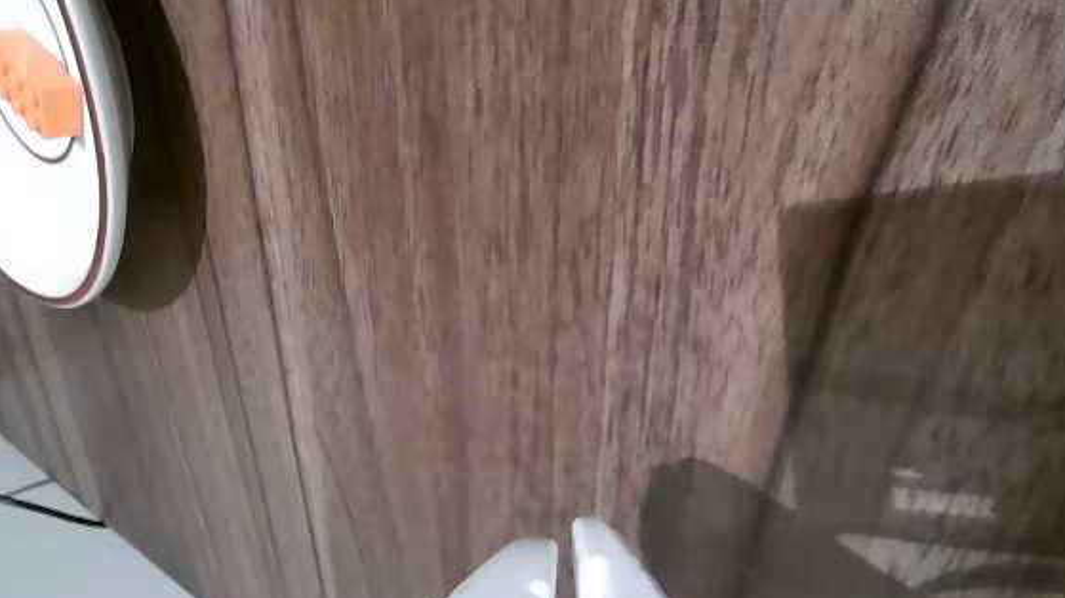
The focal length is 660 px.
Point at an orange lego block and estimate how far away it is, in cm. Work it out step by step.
Location: (25, 73)
Edges: (11, 104), (58, 61)
Apparent span = √((58 − 11)² + (104 − 61)²) = 64 px
Real span ≈ 2.1 cm
Distance = focal length × real span ÷ apparent span = 660 × 2.1 ÷ 64 = 21.7 cm
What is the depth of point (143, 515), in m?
0.357
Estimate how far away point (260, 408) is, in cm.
23.7
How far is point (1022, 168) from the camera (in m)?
0.087
